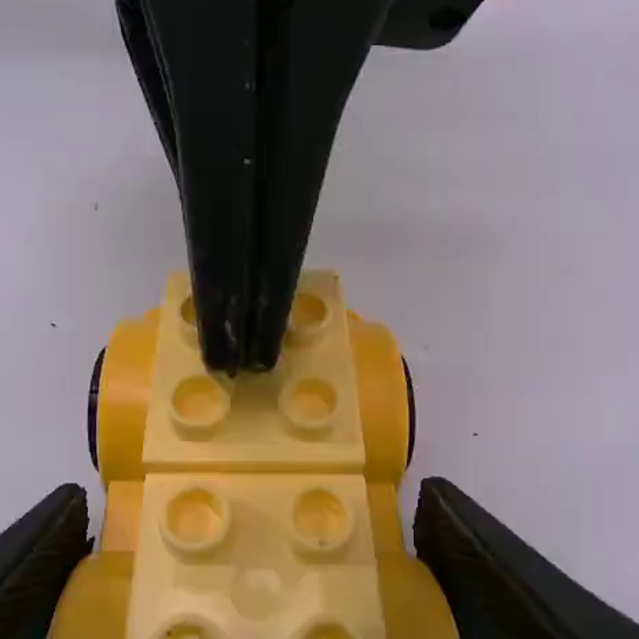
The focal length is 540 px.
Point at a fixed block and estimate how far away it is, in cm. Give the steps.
Position in the image: (248, 555)
Edges: (136, 556), (374, 556)
Size in the image = 374 − 136 = 238 px
True size ≈ 3.0 cm
Distance = focal length × true size ÷ size in the image = 540 × 3.0 ÷ 238 = 6.8 cm
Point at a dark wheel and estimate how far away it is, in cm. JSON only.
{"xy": [92, 443], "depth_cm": 9.6}
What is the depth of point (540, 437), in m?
0.124
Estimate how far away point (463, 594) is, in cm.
7.6
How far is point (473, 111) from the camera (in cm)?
21.4
